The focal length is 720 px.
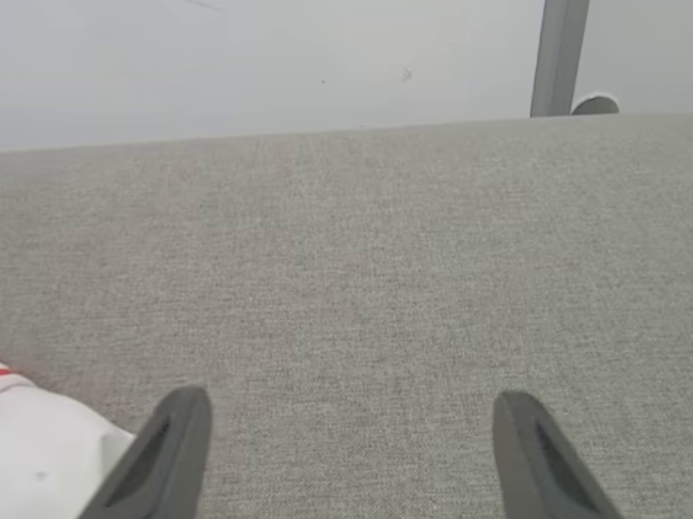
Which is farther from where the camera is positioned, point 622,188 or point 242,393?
point 622,188

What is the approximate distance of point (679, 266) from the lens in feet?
0.956

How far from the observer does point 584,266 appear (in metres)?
0.290

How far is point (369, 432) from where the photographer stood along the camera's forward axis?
0.227m

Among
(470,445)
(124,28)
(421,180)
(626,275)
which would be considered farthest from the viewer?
(124,28)

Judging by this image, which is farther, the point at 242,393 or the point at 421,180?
the point at 421,180

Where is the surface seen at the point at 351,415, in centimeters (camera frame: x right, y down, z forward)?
(0.2, 5.1, 23.2)

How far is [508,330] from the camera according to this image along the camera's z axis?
26.1 centimetres

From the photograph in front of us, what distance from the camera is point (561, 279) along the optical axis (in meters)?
0.284

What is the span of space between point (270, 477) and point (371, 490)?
0.031 metres

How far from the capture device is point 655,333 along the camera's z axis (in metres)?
0.261

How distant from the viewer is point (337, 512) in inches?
8.12

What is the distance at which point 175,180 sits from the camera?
35.5cm

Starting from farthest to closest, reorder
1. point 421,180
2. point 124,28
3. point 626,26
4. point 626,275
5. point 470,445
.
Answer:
point 626,26, point 124,28, point 421,180, point 626,275, point 470,445

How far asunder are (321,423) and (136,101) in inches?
15.55

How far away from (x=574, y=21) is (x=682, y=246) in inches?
13.74

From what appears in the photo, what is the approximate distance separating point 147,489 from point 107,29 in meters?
0.492

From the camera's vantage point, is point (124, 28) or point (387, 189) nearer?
point (387, 189)

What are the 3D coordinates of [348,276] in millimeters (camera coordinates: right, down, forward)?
(1, 7, 285)

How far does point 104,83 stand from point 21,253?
0.899 ft

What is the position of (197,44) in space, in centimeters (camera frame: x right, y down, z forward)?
(-10.8, -15.6, 53.0)

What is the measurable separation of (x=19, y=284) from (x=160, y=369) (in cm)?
8.1

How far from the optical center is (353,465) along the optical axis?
0.218 m
